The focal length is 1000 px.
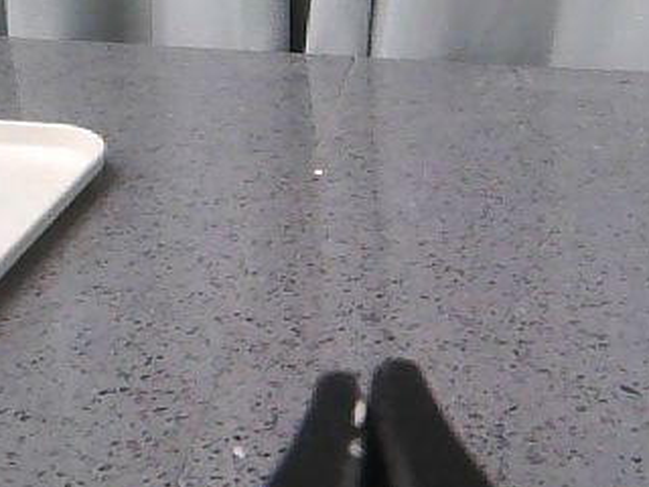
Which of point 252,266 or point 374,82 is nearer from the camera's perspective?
point 252,266

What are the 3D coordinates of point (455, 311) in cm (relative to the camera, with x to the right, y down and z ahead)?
(4.5, 2.3, 34.1)

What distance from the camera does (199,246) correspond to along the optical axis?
0.383 m

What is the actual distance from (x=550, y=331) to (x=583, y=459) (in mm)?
67

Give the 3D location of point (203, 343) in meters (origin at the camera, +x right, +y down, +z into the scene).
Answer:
(-0.038, 0.031, 0.320)

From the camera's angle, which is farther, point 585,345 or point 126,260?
point 126,260

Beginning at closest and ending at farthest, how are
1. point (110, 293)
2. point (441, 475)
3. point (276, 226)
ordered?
point (441, 475), point (110, 293), point (276, 226)

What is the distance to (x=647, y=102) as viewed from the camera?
55.8cm

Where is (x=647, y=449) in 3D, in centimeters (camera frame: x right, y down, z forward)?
(8.8, 5.6, 27.5)

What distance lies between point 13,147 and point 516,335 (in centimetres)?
25.6

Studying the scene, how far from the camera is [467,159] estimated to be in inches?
18.70

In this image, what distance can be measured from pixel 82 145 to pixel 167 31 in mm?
238

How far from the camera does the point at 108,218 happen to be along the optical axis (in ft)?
1.324

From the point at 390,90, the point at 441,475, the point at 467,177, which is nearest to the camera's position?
the point at 441,475

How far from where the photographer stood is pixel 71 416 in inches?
11.22

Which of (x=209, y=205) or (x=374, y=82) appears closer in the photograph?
(x=209, y=205)

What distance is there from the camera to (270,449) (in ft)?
0.896

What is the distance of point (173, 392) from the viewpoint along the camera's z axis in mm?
296

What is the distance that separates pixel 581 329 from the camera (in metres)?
0.331

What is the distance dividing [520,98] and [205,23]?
0.718 feet

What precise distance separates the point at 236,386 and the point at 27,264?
0.110m

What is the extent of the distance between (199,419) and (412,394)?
18.8 cm

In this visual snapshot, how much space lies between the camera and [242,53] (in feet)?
2.079
